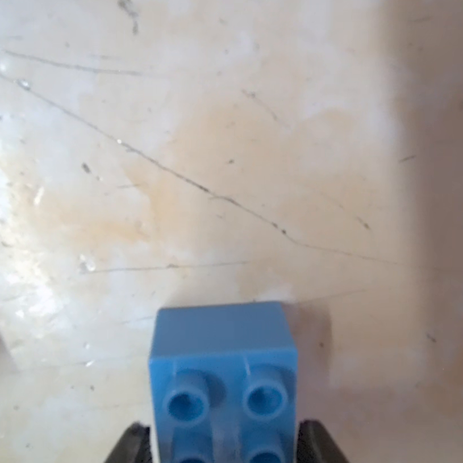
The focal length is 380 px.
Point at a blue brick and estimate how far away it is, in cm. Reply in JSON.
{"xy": [221, 363], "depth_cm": 8.1}
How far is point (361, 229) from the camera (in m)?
0.094
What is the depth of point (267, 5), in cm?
7.7
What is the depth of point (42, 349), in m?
0.100
